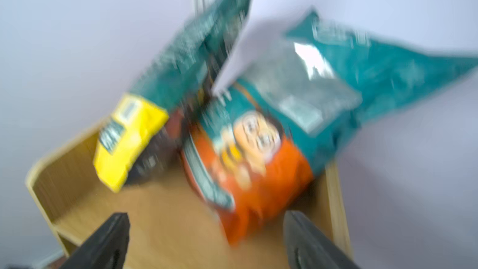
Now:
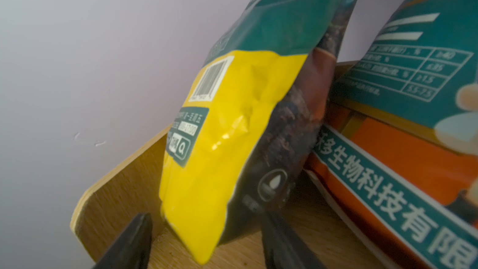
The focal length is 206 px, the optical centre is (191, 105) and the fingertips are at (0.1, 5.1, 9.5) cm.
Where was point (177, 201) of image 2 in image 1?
[107, 171]
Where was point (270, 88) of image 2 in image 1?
[153, 126]
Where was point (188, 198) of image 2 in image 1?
[113, 169]
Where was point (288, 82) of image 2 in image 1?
[160, 126]
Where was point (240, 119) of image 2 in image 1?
[138, 137]
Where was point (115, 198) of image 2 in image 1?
[59, 169]
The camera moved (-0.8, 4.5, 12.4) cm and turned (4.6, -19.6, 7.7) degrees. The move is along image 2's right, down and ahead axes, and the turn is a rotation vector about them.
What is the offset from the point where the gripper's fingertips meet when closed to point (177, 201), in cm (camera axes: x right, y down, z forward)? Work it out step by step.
Same point in image 1: (107, 171)
Lens distortion: small, but non-square pixels can throw off triangulation
Depth ≈ 9.6 cm
Right of the camera ≈ -0.7 cm
Down from the camera ≈ 4.2 cm
From the fingertips = (right, down, depth) - fingertips = (-0.7, 4.2, 9.6) - (0.1, 5.1, 9.5) = (-0.8, -0.9, 0.1) cm
If I closed now, would that point be between the fingertips? yes
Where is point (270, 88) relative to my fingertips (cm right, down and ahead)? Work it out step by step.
Same point in image 1: (153, 126)
Lens distortion: small
With the camera's turn undone = (153, 126) rotated by (-4.6, 19.6, -7.7) degrees = (228, 143)
Parallax in y = 143 - 88 = 55 px
Pixels from centre = 143 - 105 = 38 px
Depth = (focal length · move down - pixels from centre · move ahead) / parallax = (206 · 4.5 - 38 · 12.4) / 55 = (927 - 471.2) / 55 = 455.8 / 55 = 8.3 cm
Right of the camera = (x - centre x) · depth / focal length = (270 - 191) · 8.3 / 206 = 3.2 cm
Down from the camera = (y - centre y) · depth / focal length = (88 - 105) · 8.3 / 206 = -0.7 cm
From the fingertips = (right, down, depth) - fingertips = (3.2, -0.7, 8.3) - (0.1, 5.1, 9.5) = (3.1, -5.8, -1.2) cm
If I closed now, would that point be between the fingertips? no
